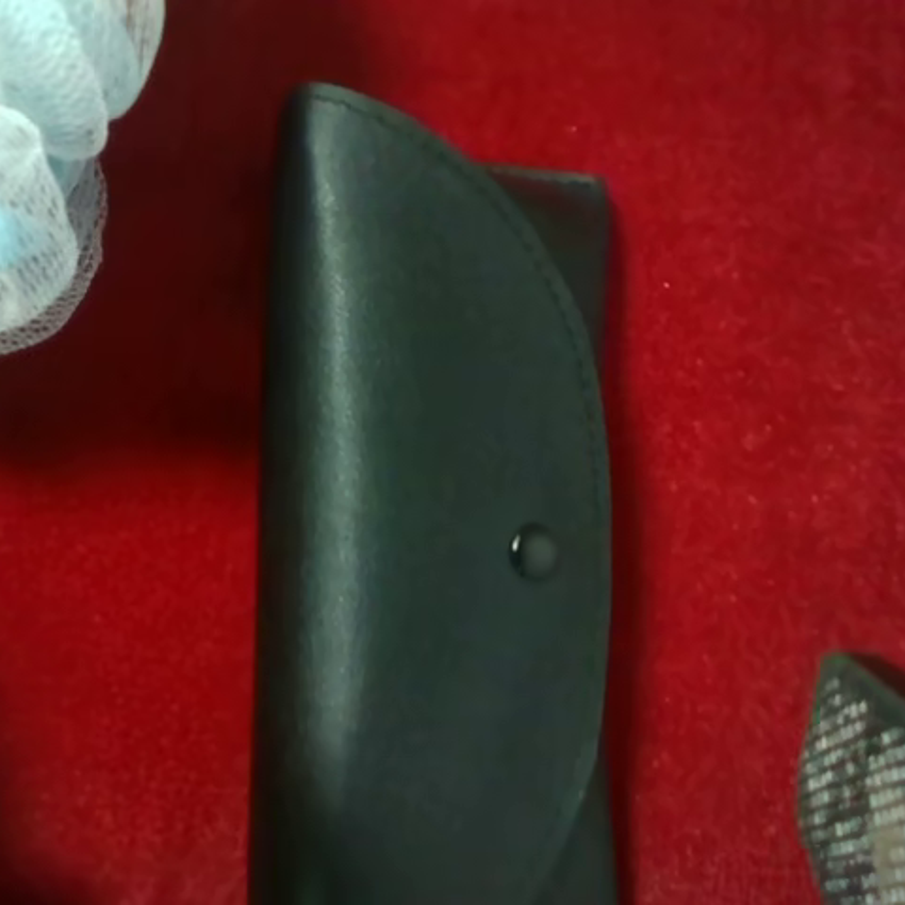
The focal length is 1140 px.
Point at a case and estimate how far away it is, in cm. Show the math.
Position in the image: (432, 547)
Endpoints: (263, 494), (609, 494)
Size in pixels = 609 − 263 = 346 px
Physical size ≈ 6.5 cm
Depth = focal length × physical size / size in pixels = 1140 × 6.5 / 346 = 21.4 cm
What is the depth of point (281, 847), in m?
0.20
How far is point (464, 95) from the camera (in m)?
0.25
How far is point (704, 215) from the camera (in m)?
0.26
